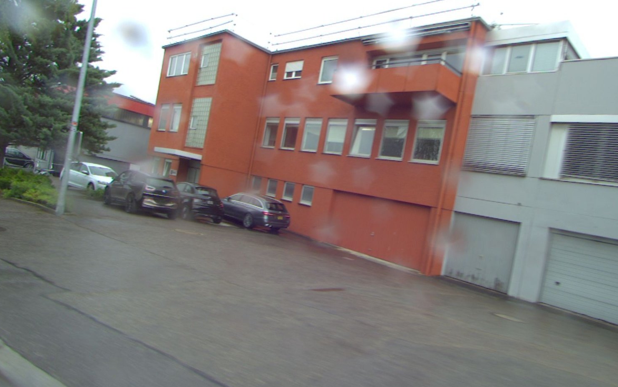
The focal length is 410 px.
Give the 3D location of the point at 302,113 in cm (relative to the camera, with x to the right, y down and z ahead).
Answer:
(-30, -405, 2206)

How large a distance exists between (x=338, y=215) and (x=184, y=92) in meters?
12.8

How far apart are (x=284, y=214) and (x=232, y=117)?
7.27 meters

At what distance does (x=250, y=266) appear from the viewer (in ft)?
26.8

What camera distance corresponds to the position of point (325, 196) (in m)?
20.0

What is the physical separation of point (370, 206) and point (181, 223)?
7776 millimetres

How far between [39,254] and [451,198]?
1297cm

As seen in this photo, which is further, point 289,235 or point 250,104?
point 250,104

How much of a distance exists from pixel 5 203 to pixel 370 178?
12.6m

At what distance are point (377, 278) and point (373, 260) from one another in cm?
672

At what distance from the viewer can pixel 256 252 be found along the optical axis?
421 inches

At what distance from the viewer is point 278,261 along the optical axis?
375 inches

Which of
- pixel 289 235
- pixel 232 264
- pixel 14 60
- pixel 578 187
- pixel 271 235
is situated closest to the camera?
pixel 232 264

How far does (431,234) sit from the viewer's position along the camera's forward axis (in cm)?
1542

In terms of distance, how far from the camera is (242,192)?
24697 mm

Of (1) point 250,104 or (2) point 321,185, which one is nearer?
(2) point 321,185

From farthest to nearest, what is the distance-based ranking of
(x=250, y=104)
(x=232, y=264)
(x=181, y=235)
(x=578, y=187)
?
(x=250, y=104), (x=578, y=187), (x=181, y=235), (x=232, y=264)

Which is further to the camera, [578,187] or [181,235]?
[578,187]

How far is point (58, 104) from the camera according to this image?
580 inches

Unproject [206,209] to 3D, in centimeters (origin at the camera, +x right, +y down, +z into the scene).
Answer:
(-424, 67, 1766)

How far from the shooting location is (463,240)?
15.3 m

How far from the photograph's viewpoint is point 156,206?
15.7 metres

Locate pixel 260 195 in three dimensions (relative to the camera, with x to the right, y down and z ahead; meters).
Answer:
(-2.69, 0.10, 23.86)
